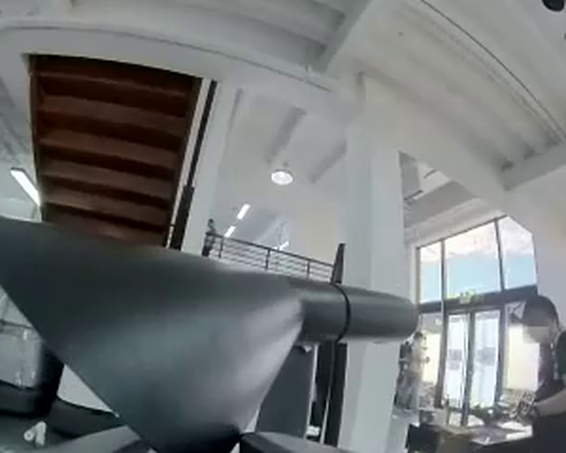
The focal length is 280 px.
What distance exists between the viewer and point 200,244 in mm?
1310

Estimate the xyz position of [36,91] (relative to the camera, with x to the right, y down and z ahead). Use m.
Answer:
(-1.706, -1.109, 1.565)

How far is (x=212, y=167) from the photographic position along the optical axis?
1.503 metres

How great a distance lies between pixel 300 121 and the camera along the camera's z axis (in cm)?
536.5

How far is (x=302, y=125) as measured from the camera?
543.7 cm

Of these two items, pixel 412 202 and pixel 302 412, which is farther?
pixel 412 202

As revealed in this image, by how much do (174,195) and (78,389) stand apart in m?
1.669

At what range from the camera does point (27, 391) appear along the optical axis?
47.94 inches

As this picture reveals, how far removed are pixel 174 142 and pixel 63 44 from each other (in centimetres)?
104.1

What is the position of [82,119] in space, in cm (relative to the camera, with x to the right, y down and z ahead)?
(-145.7, -88.8, 180.9)

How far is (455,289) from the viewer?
6978mm

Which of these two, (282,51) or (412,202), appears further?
(412,202)

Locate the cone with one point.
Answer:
(161,335)

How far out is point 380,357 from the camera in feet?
3.995

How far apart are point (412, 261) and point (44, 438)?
9179mm

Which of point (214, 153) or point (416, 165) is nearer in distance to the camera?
point (214, 153)

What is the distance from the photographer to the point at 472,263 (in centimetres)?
677.9

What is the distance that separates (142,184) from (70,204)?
28.11 inches
